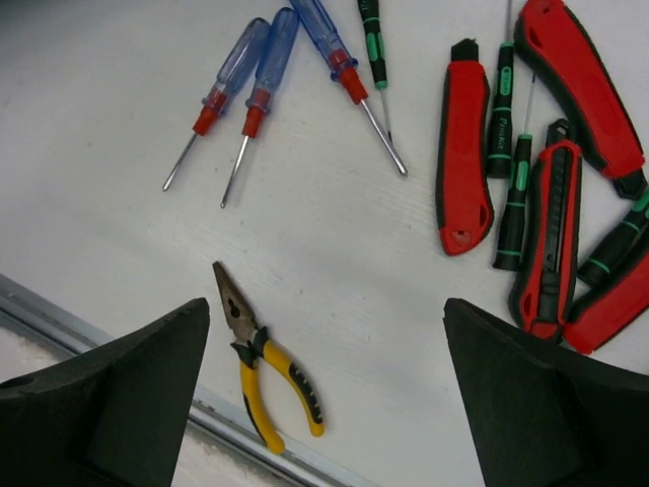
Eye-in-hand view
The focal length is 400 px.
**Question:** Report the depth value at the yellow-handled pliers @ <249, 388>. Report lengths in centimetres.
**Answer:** Maybe 31.8 cm.

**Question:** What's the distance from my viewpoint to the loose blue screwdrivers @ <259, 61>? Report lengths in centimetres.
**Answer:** 31.6 cm.

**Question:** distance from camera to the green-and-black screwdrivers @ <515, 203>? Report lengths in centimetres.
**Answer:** Approximately 28.2 cm.

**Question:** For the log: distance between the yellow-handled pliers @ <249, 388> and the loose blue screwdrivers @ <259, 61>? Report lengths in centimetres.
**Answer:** Estimated: 26.1 cm.

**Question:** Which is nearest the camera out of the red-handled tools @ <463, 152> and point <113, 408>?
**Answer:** Closer: point <113, 408>

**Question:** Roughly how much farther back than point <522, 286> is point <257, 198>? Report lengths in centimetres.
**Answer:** Approximately 4.4 cm.

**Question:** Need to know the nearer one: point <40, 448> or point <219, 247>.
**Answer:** Should be point <40, 448>.

